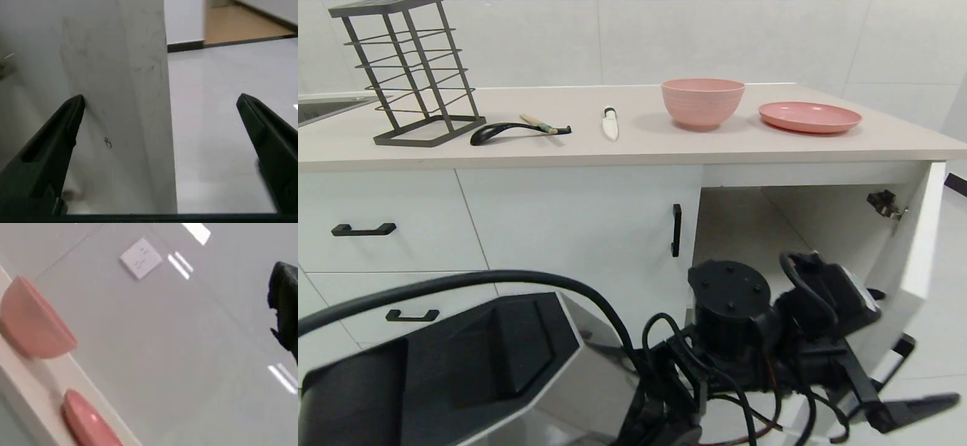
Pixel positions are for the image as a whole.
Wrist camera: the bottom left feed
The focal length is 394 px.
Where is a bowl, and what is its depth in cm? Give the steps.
Position in the image: (34, 322)
Endpoints: (5, 294), (58, 356)
Size in the image = sqrt((58 - 5)^2 + (356 - 294)^2) = 82 px
Actual size: about 12.0 cm
Depth = focal length * actual size / size in the image = 394 * 12.0 / 82 = 57.7 cm
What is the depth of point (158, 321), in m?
1.02
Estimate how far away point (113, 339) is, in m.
1.03
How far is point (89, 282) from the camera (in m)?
1.07
